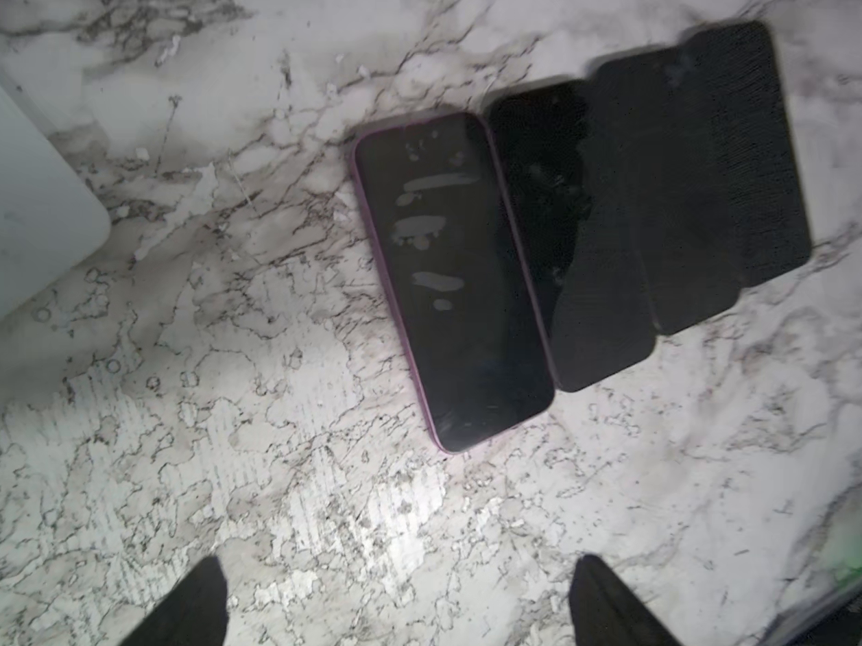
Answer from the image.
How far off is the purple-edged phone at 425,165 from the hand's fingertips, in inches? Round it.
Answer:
7 in
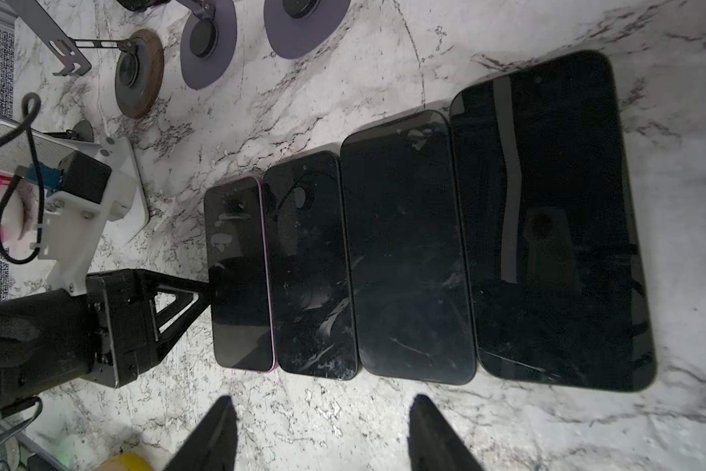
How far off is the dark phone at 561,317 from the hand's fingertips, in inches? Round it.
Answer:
5 in
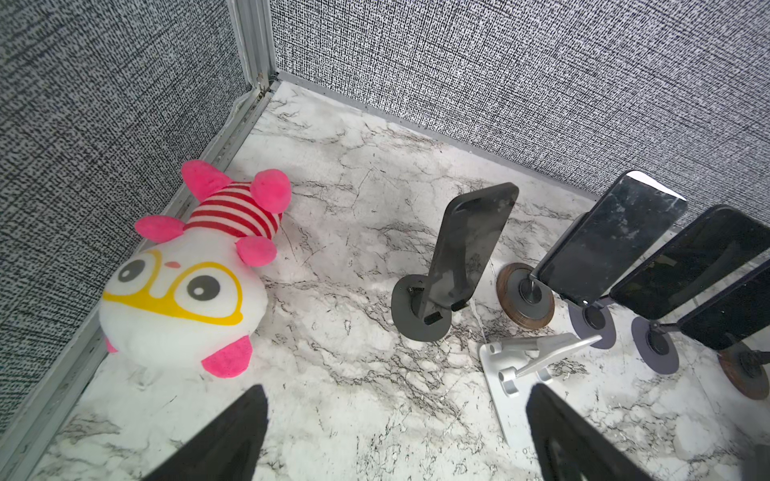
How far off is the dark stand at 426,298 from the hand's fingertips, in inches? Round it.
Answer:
7 in
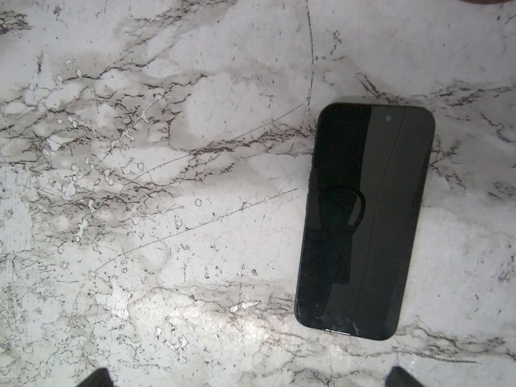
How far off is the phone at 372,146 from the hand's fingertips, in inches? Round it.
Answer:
6 in
